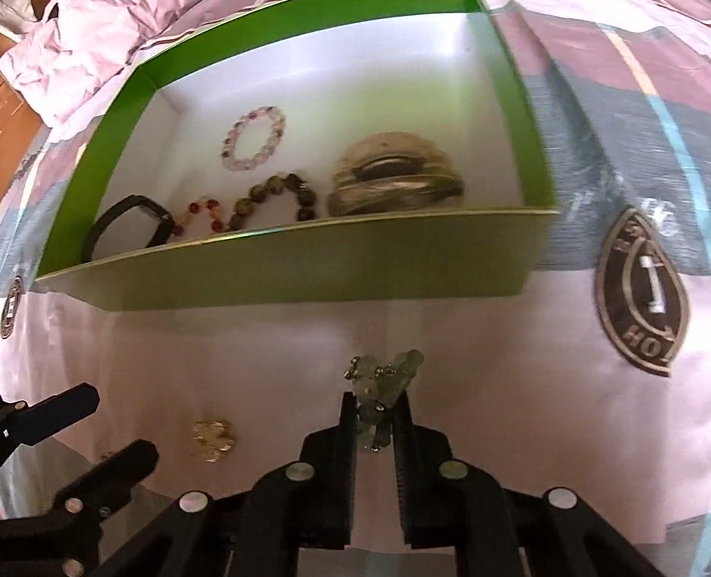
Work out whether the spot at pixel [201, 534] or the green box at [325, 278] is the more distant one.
The green box at [325, 278]

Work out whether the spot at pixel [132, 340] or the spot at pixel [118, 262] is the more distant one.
The spot at pixel [132, 340]

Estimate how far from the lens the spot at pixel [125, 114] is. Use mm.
223 millimeters

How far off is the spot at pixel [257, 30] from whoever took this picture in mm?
210 millimeters

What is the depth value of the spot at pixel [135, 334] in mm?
204 millimeters

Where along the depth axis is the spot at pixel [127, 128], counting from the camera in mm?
229 millimeters

